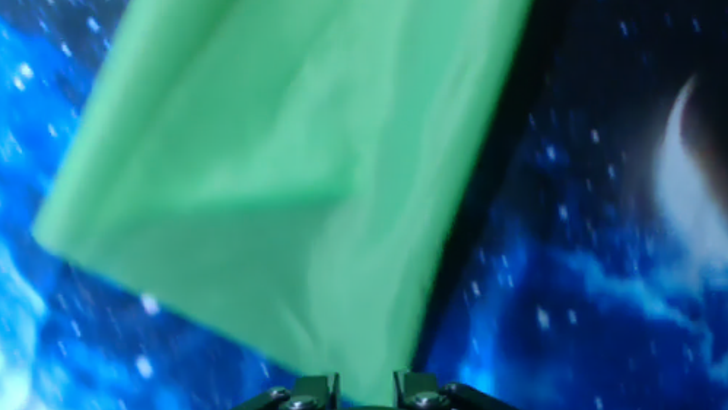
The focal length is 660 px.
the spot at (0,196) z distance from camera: 39.5 centimetres
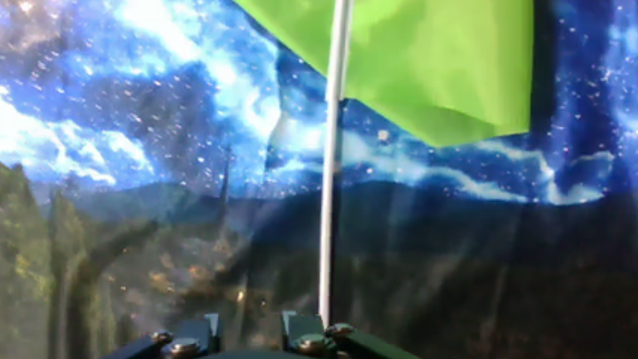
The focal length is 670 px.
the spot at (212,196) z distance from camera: 54.7 centimetres
